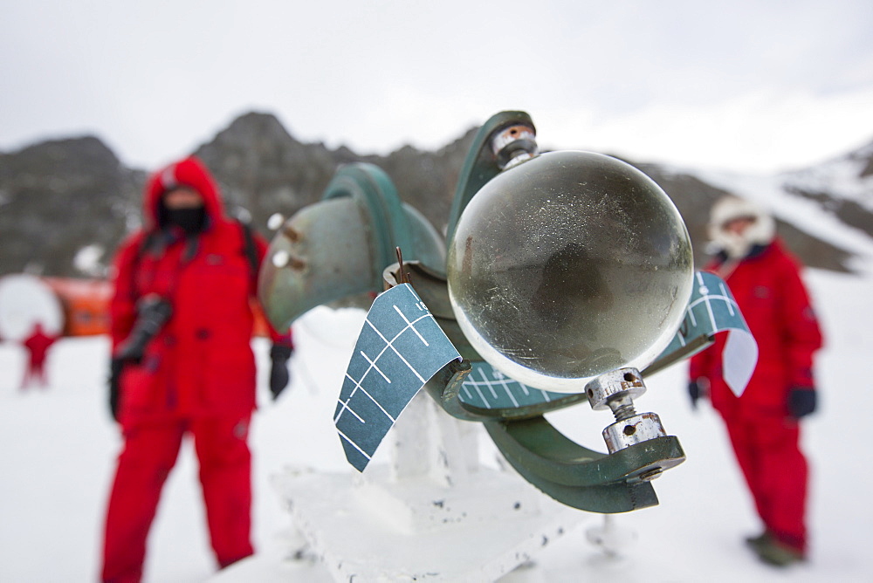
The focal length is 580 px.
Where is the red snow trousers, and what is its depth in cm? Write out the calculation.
Position in the image: (773, 473)
Endpoints: (756, 417), (800, 550)
Span in the image = √((800 − 756)² + (550 − 417)²) = 140 px
Real span ≈ 60.2 cm
Depth = focal length × real span / span in the image = 580 × 60.2 / 140 = 249.4 cm
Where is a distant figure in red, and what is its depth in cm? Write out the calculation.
Position in the image: (770, 377)
Endpoints: (746, 202), (783, 565)
Span in the image = √((783 − 746)² + (565 − 202)²) = 365 px
Real span ≈ 163.1 cm
Depth = focal length × real span / span in the image = 580 × 163.1 / 365 = 259.2 cm
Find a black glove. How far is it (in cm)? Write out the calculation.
Position in the image: (114, 386)
Endpoints: (113, 418), (116, 359)
Span in the image = √((116 − 113)² + (418 − 359)²) = 59 px
Real span ≈ 23.3 cm
Depth = focal length × real span / span in the image = 580 × 23.3 / 59 = 229.1 cm
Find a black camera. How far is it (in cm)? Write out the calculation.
Position in the image: (145, 327)
Endpoints: (125, 360), (162, 298)
Span in the image = √((162 − 125)² + (360 − 298)²) = 72 px
Real span ≈ 26.6 cm
Depth = focal length × real span / span in the image = 580 × 26.6 / 72 = 214.3 cm
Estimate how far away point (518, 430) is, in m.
1.198
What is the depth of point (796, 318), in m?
2.548
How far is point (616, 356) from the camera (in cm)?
93.8
